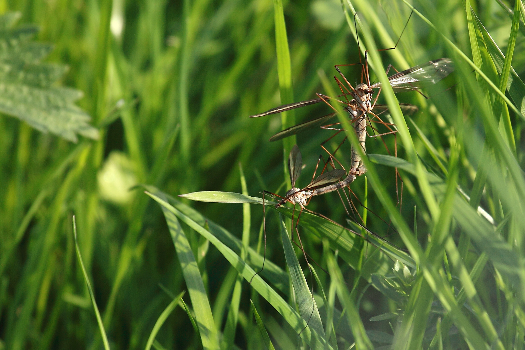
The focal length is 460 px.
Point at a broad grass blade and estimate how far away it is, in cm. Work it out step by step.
Pixel: (300, 284)
Opposite edges: (279, 215), (323, 337)
Apparent size = √((323 - 279)² + (337 - 215)²) = 130 px
Real size ≈ 2.4 cm
Depth = focal length · real size / apparent size = 460 · 2.4 / 130 = 8.5 cm
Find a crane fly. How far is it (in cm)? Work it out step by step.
Pixel: (366, 101)
Opposite edges: (270, 139), (453, 65)
Apparent size = √((453 - 270)² + (139 - 65)²) = 197 px
Real size ≈ 4.5 cm
Depth = focal length · real size / apparent size = 460 · 4.5 / 197 = 10.5 cm
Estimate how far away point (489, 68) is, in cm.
8.9
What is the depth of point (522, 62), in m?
0.115
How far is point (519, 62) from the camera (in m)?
0.115
